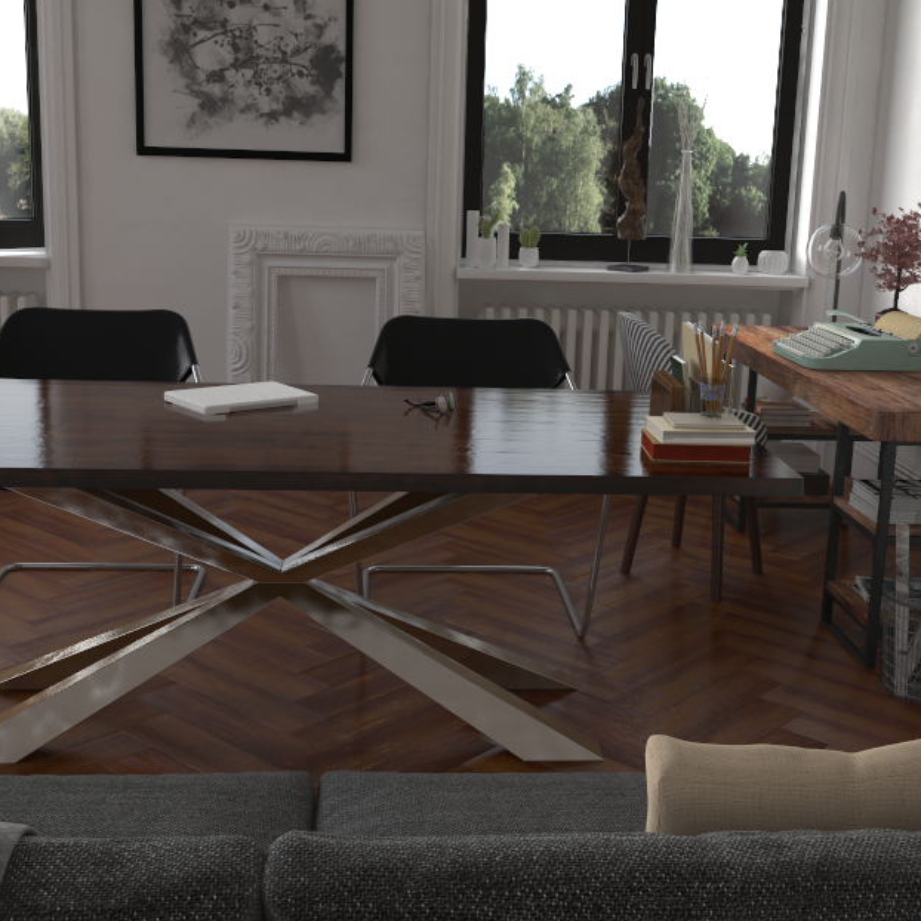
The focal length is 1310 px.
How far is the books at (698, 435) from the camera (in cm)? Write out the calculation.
Edge pixels: (644, 427), (754, 432)
Actual size ~ 24.3 cm
Size in pixels = sqrt((754 - 644)**2 + (432 - 427)**2) = 110 px
Distance from the camera = focal length * actual size / size in pixels = 1310 * 24.3 / 110 = 289.4 cm
